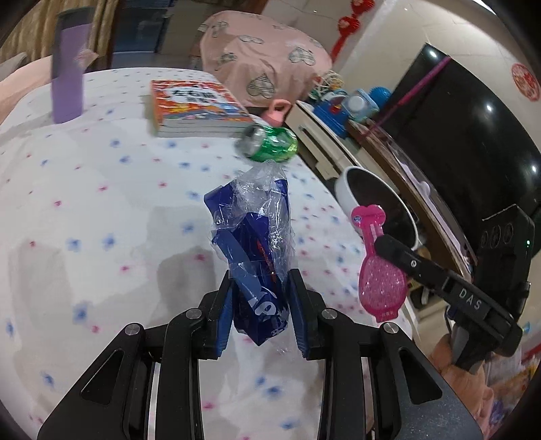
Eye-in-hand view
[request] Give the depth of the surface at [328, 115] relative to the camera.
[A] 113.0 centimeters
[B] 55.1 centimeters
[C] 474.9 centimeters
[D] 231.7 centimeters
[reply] [A] 113.0 centimeters
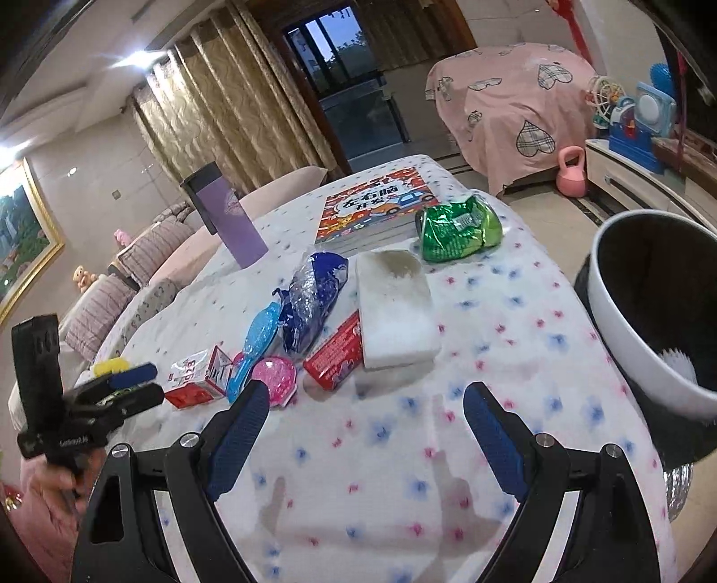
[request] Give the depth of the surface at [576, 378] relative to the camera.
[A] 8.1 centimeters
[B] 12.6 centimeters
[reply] [B] 12.6 centimeters
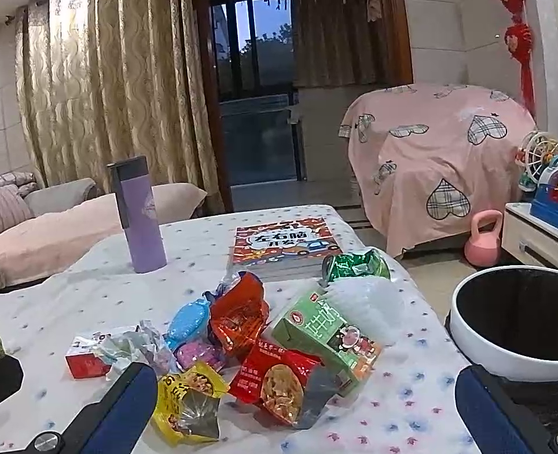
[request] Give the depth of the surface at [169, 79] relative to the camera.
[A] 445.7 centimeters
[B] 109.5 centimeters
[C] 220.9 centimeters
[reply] [C] 220.9 centimeters
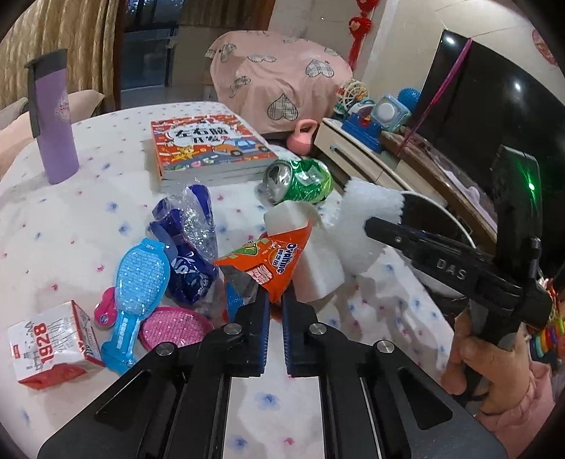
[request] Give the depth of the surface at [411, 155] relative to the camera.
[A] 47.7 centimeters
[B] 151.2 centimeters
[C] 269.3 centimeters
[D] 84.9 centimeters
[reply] [D] 84.9 centimeters
